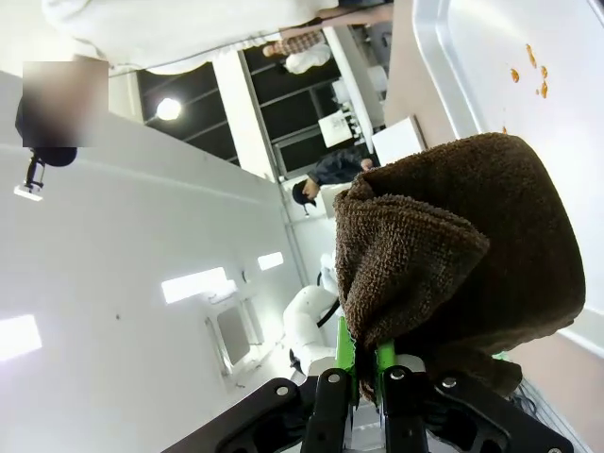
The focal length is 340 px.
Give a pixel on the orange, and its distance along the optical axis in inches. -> I don't see any orange in this image.
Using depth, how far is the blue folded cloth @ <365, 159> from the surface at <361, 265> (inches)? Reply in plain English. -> I don't see a blue folded cloth.
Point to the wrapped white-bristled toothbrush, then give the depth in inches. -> I don't see the wrapped white-bristled toothbrush anywhere in the frame.
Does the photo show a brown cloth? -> Yep.
